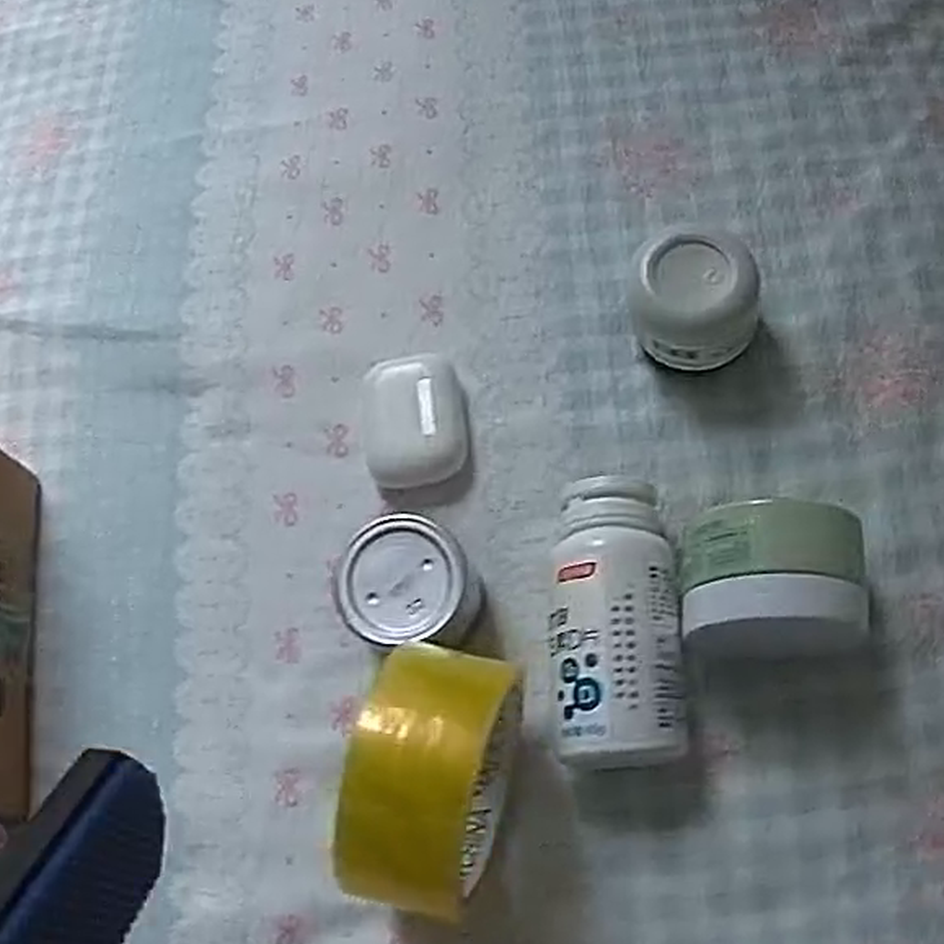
need width of the white pill bottle
In centimeters, please. Digits only. Answer: 4.9
What's the depth of the white pill bottle in this frame in centimeters? Digits only. Answer: 35.4
Actual length of the white pill bottle, please. In centimeters, please. Digits only. Answer: 11.0
